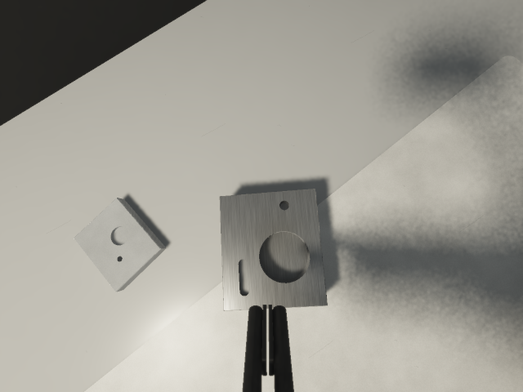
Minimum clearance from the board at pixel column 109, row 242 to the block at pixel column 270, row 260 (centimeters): 6 cm
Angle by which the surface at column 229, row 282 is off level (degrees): 0 deg
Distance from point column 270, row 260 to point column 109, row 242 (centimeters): 14 cm
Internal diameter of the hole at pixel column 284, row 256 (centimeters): 4 cm
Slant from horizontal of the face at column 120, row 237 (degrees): 0 deg
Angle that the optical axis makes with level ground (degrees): 79 deg
